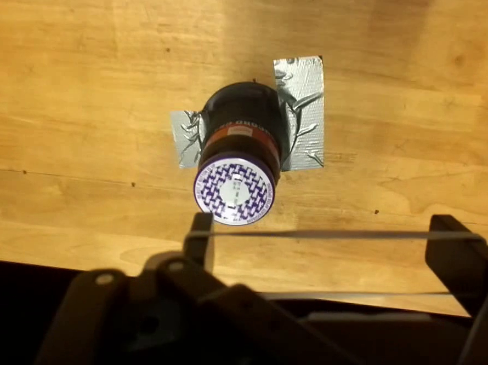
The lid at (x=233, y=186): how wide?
64 millimetres
